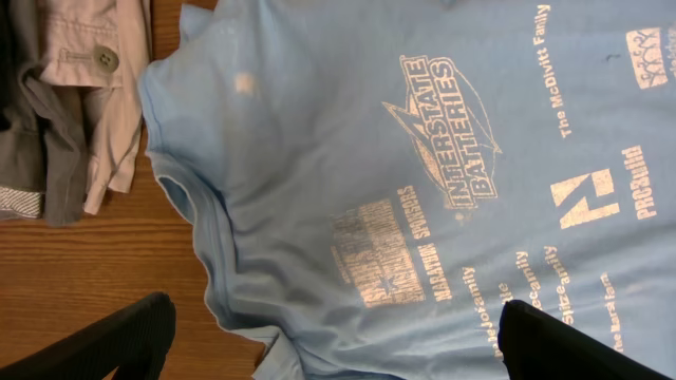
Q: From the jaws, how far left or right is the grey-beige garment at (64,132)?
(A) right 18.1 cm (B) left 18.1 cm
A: B
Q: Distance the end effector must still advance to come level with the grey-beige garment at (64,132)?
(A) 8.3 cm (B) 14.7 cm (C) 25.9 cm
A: B
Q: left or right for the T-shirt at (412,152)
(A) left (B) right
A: B
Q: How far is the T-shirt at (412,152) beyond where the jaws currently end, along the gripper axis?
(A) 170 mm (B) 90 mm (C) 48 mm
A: A
